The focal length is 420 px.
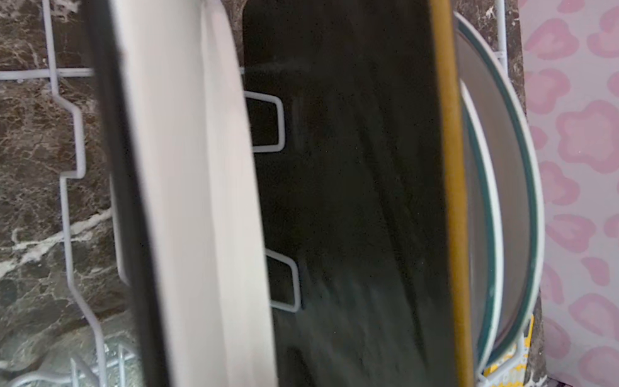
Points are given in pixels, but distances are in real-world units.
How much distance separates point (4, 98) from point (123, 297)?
0.128m

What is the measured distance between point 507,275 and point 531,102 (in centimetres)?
56.0

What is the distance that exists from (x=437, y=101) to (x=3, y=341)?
24.4 cm

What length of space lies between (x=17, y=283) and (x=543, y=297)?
0.734m

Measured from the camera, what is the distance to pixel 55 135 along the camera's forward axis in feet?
0.713

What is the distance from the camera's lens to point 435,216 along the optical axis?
9.3cm

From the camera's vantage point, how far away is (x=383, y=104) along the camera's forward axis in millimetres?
106

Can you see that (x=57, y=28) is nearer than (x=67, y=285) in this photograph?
Yes

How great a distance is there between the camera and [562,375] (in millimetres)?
752

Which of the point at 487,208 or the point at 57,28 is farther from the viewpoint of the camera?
the point at 57,28

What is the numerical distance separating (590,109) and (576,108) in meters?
0.016

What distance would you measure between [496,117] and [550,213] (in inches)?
23.06

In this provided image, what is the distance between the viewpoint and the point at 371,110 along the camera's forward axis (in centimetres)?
11.3

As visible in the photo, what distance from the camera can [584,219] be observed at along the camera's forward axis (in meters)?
0.664

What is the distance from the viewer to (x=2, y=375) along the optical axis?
21.6cm

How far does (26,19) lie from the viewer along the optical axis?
0.657 feet

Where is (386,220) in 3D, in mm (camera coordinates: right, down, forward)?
(19, 6, 116)

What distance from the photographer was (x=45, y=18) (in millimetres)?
205

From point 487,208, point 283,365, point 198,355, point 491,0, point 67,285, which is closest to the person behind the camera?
point 198,355

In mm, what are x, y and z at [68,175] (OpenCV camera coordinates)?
(-137, -9, 224)

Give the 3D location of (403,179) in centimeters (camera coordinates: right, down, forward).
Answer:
(2.1, -0.4, 10.4)

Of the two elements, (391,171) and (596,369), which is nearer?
(391,171)

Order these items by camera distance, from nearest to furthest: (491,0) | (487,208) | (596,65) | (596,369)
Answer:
(487,208) < (491,0) < (596,65) < (596,369)
